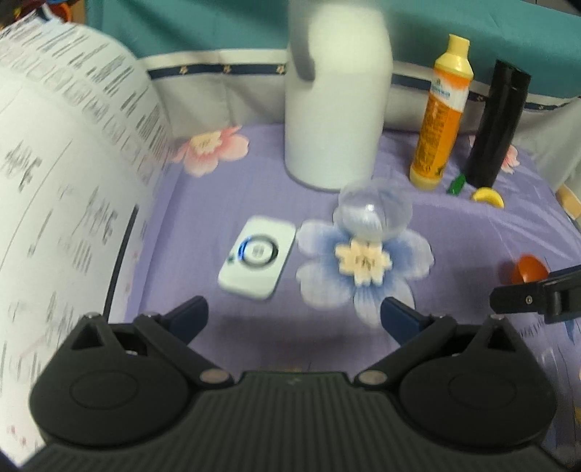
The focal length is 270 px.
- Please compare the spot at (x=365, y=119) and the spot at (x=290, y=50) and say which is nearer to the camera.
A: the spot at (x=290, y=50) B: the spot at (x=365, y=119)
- A: the spot at (x=290, y=50)
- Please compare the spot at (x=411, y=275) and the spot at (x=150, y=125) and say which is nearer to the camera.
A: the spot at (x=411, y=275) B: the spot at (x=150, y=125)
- A: the spot at (x=411, y=275)
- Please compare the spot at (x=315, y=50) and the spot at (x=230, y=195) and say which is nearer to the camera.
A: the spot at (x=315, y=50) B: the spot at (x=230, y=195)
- A: the spot at (x=315, y=50)
